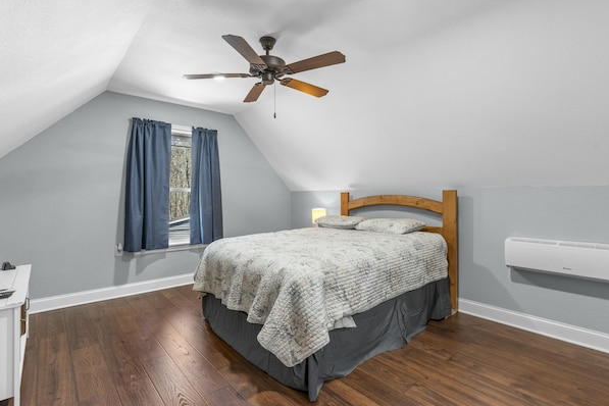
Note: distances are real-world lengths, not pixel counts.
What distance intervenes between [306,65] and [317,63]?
9 centimetres

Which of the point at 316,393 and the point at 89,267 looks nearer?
the point at 316,393

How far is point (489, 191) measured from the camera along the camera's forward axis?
3099mm

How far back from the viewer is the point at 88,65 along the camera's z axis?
2.26 metres

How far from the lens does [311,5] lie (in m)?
2.01

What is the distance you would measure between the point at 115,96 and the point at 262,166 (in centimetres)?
229

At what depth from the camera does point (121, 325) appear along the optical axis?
2.93 metres

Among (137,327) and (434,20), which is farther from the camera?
(137,327)

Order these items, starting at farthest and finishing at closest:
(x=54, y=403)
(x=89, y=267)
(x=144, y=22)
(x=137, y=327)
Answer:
(x=89, y=267), (x=137, y=327), (x=144, y=22), (x=54, y=403)

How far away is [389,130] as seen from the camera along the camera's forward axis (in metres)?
3.29

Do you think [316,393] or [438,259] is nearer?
[316,393]

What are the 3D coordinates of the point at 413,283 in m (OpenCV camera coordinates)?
(0.95, 0.70, 2.67)

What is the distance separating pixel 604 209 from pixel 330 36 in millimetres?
2603

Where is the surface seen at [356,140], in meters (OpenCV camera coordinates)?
(0.63, -0.76, 3.67)

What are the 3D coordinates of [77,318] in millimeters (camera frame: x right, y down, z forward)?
(-2319, 1179, 3088)

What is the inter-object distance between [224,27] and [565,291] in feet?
11.7

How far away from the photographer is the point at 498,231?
303 centimetres

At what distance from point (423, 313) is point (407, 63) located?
88.7 inches

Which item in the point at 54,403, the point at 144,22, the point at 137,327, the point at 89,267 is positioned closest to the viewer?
the point at 54,403

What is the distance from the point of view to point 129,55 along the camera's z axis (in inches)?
109

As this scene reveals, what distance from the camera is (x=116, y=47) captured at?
7.58 ft

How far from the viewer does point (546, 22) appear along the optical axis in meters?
1.91

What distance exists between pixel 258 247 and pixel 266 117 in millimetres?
2313
